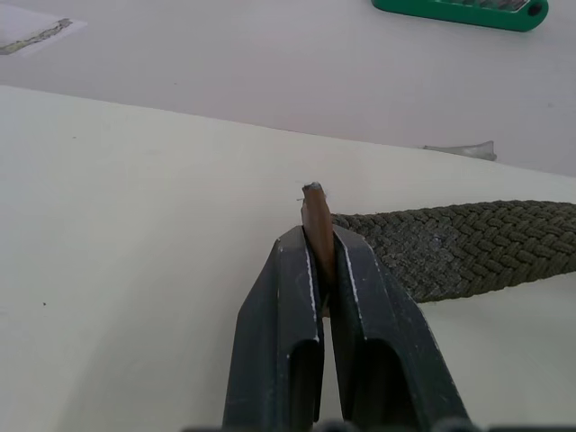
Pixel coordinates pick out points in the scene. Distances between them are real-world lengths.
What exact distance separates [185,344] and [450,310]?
0.251ft

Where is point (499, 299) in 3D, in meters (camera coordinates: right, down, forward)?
(0.063, 0.025, 0.105)

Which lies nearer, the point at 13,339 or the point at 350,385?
the point at 350,385

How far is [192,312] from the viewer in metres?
0.10

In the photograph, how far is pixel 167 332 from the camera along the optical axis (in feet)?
0.32

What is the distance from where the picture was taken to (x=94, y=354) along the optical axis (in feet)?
0.30

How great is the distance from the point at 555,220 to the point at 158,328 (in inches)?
5.39

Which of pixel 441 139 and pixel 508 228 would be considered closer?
pixel 508 228

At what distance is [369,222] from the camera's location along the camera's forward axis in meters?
0.13

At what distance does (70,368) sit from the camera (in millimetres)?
89

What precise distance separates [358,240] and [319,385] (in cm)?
3.0

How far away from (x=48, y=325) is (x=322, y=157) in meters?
0.11

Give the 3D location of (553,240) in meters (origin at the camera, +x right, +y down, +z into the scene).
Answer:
(0.089, 0.009, 0.118)

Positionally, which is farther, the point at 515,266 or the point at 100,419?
the point at 515,266

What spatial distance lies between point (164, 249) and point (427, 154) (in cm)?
11.4

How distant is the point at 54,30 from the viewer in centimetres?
22.1

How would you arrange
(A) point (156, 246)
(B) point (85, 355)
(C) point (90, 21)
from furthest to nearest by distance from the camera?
(C) point (90, 21) → (A) point (156, 246) → (B) point (85, 355)

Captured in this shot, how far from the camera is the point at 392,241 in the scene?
0.12 m

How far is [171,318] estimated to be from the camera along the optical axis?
101mm

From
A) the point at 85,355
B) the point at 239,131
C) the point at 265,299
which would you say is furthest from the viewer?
the point at 239,131

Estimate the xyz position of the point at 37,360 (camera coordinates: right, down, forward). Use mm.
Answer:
(-65, 38, 90)

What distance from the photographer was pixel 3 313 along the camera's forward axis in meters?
0.10

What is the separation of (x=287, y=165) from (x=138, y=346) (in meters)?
0.09
